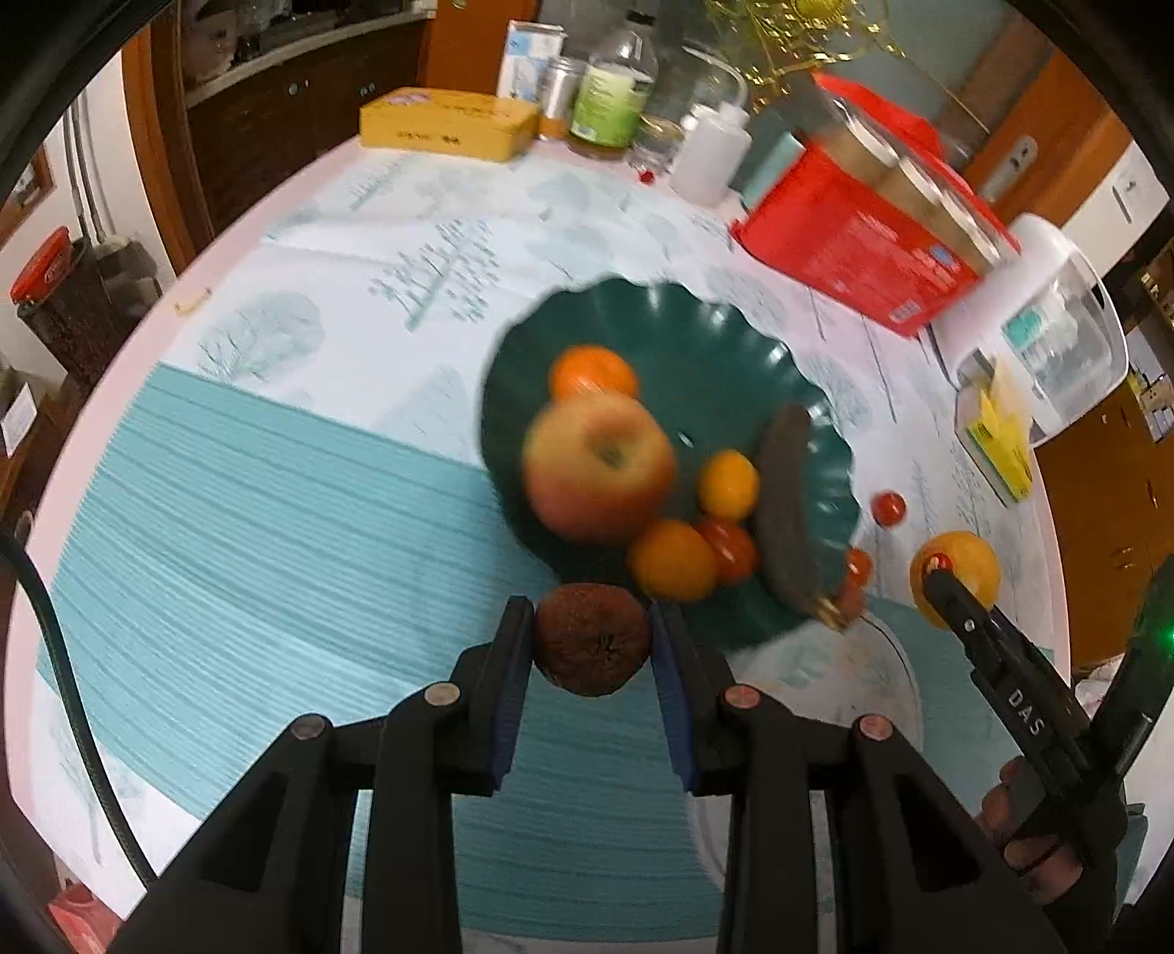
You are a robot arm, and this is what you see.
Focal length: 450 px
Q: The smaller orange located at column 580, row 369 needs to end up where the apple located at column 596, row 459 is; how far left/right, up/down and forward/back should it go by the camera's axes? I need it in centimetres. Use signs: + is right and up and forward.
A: +0.7, -4.9, -4.1
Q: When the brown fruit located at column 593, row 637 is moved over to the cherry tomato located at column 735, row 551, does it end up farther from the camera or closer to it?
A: farther
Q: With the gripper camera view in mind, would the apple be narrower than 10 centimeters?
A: yes
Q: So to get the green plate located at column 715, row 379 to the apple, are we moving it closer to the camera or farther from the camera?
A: closer
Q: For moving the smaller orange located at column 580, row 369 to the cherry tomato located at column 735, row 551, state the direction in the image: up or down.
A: down
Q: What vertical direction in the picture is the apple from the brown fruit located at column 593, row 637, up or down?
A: up
